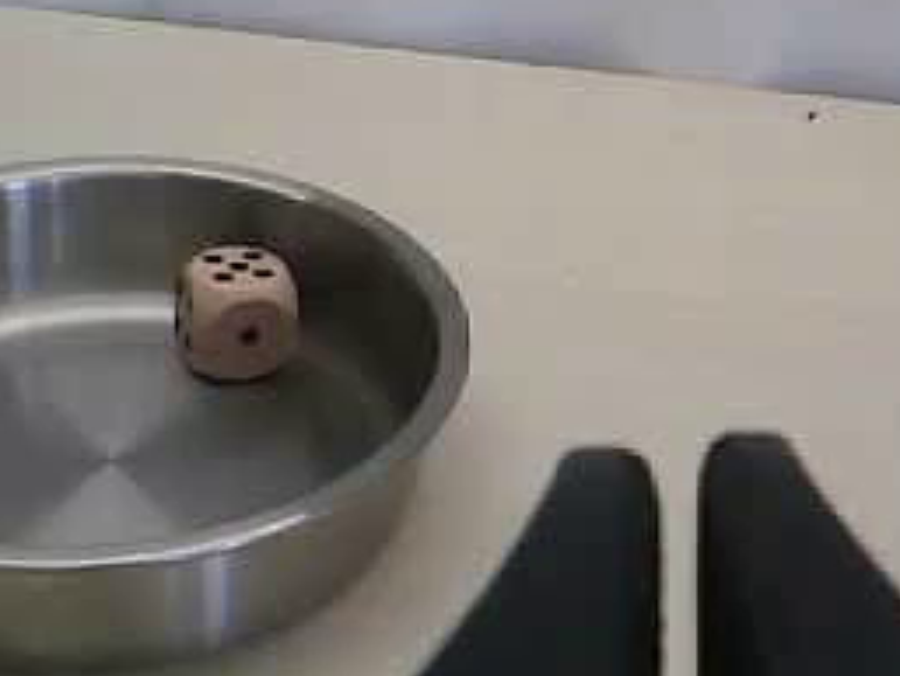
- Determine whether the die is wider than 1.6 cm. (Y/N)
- Y.
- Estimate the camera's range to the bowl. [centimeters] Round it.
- Roughly 36 cm.
